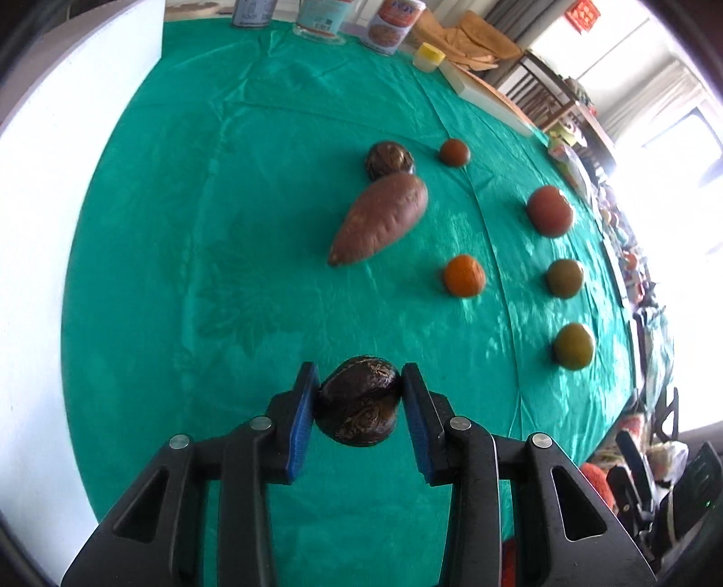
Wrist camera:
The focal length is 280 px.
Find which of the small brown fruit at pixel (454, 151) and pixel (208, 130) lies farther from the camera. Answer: the small brown fruit at pixel (454, 151)
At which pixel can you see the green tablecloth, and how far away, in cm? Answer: (226, 226), 14.5 cm
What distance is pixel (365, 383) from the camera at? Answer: 10.0 cm
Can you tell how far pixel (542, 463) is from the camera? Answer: 5.3 cm
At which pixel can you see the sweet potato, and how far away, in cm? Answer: (380, 219), 14.9 cm
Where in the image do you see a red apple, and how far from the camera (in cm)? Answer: (549, 210), 25.6 cm
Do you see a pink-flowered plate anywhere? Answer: nope
